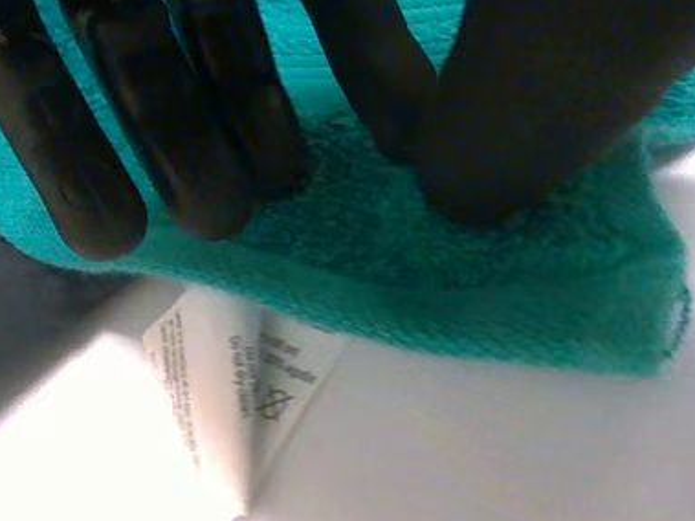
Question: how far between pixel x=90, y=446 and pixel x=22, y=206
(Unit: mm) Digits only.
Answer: 56

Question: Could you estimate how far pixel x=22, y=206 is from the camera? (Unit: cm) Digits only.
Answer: 15.7

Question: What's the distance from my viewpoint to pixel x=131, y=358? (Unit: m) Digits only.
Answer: 0.157

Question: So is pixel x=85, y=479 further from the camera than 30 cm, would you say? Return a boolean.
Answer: False

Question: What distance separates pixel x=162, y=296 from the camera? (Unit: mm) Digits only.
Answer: 166

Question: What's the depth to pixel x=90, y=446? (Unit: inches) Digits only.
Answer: 5.8

